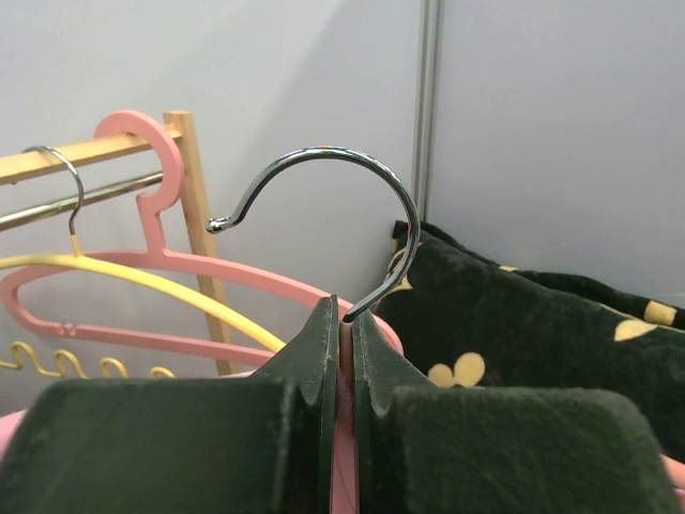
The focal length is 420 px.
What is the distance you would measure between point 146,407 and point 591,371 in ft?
1.955

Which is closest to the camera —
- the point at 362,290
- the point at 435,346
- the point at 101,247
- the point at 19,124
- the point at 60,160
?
the point at 60,160

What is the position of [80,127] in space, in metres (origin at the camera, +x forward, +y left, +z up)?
(0.449, 0.292, 0.144)

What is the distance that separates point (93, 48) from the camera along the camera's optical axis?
43.4 cm

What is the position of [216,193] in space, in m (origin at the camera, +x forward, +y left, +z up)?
(0.580, 0.184, 0.094)

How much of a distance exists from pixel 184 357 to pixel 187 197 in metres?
0.345

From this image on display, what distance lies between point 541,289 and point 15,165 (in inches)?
25.16

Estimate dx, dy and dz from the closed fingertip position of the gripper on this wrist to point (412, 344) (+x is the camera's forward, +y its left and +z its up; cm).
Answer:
(52.7, -10.3, -11.6)

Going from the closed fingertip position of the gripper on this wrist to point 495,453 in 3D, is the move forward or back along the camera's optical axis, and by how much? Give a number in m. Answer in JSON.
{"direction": "back", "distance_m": 0.119}

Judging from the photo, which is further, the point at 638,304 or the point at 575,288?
the point at 575,288

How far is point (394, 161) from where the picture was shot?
0.806 meters

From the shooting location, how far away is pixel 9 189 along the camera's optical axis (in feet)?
1.380

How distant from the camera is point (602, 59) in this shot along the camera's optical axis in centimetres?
57.8

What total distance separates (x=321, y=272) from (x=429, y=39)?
0.458m

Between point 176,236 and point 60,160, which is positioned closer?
point 60,160

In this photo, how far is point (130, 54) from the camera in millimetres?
458

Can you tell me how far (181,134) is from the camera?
0.342 m

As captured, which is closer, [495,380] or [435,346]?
[495,380]

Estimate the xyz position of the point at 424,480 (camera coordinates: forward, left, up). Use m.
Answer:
(0.029, -0.005, -0.016)

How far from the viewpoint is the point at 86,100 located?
444 millimetres

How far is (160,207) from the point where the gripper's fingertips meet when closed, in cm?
24.5

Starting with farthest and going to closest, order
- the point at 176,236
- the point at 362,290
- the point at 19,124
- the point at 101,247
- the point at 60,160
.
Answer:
the point at 362,290 > the point at 176,236 > the point at 101,247 > the point at 19,124 > the point at 60,160

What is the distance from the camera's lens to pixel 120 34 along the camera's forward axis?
0.446m

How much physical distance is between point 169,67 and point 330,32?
0.823 ft

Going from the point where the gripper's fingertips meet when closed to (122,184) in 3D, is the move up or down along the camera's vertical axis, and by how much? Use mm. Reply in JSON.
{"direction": "up", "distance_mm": 76}

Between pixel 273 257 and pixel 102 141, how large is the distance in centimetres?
40.2

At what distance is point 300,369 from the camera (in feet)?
0.278
